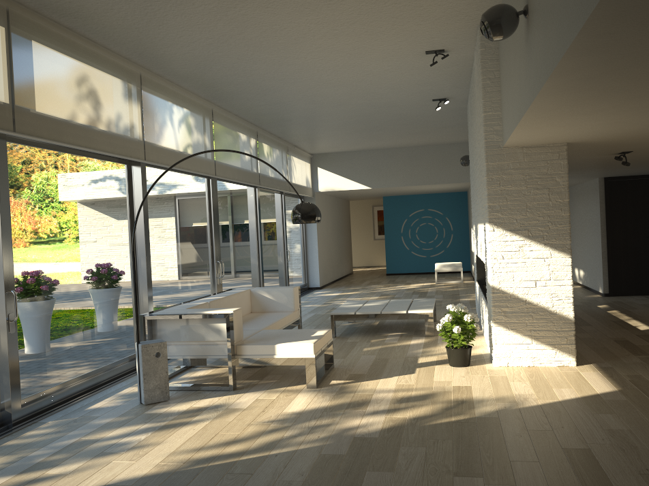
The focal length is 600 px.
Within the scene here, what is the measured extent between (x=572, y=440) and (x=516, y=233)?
223 cm

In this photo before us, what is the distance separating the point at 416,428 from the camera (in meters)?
3.85

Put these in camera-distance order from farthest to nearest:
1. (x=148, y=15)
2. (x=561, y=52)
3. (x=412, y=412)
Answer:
(x=148, y=15) → (x=412, y=412) → (x=561, y=52)

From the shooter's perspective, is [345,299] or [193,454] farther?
[345,299]

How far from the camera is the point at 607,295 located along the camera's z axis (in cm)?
985

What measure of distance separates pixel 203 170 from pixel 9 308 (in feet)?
11.8

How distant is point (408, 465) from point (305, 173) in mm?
10163

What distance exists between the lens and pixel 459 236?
53.5ft

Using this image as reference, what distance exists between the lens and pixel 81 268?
5267 millimetres

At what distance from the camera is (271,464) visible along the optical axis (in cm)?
336

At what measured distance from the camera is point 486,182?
537 cm

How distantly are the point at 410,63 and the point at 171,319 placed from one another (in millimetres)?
3663

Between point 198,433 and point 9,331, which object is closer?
point 198,433

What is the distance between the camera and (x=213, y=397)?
4.83 metres

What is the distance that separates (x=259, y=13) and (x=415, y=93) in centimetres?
358

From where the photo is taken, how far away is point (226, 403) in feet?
15.3

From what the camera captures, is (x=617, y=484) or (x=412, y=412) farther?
(x=412, y=412)

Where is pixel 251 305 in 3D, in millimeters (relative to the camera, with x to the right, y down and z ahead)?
(-857, 736, 7138)

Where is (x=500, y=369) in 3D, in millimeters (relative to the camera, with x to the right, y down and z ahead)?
(1542, 1110, 5303)

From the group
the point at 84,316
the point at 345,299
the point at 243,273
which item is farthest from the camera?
the point at 345,299

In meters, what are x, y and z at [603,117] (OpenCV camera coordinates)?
(1.86, -0.84, 4.03)

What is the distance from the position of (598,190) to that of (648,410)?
665 cm

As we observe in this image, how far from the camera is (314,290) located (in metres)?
13.3
